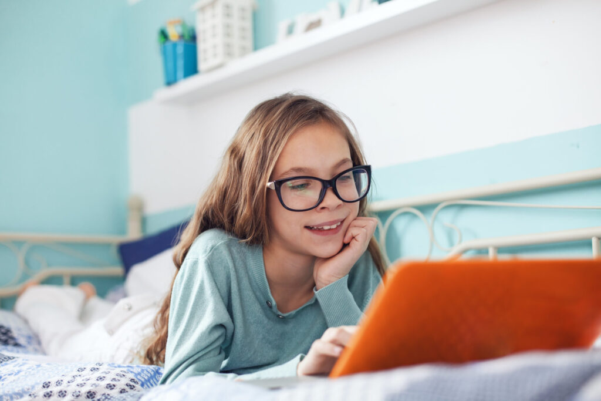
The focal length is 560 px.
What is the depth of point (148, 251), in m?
2.12
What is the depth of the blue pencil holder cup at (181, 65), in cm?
208.6
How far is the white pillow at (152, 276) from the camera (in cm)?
187.7
